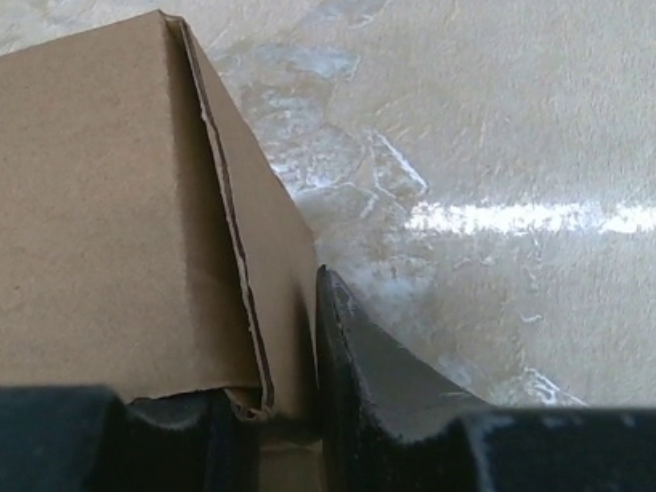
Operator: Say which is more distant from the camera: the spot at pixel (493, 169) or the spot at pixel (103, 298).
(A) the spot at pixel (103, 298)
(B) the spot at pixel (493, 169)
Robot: B
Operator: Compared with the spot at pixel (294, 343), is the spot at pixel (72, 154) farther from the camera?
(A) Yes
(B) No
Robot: B
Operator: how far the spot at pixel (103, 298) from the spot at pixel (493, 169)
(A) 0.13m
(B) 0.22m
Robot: A
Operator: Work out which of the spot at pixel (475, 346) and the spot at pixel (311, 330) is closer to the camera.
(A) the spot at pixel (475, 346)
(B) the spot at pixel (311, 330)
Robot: B
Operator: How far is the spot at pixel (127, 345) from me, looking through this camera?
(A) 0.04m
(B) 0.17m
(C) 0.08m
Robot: C
